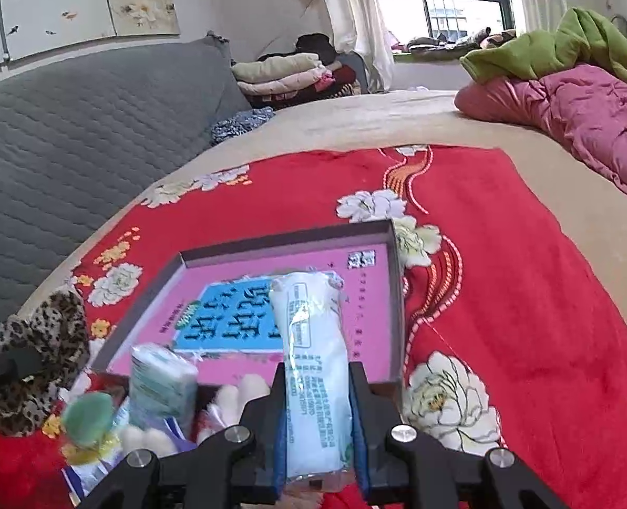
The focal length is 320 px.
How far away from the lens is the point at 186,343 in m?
0.309

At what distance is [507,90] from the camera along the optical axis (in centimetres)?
73.4

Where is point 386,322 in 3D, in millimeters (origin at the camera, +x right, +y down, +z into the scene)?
(62, 58, 268)

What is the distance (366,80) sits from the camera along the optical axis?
7.652 ft

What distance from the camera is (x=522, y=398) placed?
181mm

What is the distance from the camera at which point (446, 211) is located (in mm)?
405

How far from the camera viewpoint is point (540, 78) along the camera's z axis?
0.663 m

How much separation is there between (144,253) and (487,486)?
0.575m

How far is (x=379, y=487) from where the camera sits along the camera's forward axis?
5.7 centimetres

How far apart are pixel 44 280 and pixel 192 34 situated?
177.4 centimetres

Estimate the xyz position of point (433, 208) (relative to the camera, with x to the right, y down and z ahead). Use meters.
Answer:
(0.163, -0.066, 0.419)

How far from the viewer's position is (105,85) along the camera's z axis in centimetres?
81.3

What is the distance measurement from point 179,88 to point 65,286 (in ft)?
3.522

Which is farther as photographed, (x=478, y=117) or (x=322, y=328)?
(x=478, y=117)

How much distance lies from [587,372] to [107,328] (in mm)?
523

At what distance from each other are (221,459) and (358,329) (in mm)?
218

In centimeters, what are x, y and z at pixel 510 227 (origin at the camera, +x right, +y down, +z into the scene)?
(24.3, -3.9, 34.8)

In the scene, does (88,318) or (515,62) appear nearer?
(88,318)

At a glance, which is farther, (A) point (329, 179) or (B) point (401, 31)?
(B) point (401, 31)

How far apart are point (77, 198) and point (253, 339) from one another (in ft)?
2.481

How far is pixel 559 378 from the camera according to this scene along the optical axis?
0.181 m

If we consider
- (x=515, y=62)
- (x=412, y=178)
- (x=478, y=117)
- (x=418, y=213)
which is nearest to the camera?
(x=418, y=213)

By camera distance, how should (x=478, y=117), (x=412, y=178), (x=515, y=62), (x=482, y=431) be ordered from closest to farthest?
(x=482, y=431)
(x=412, y=178)
(x=515, y=62)
(x=478, y=117)
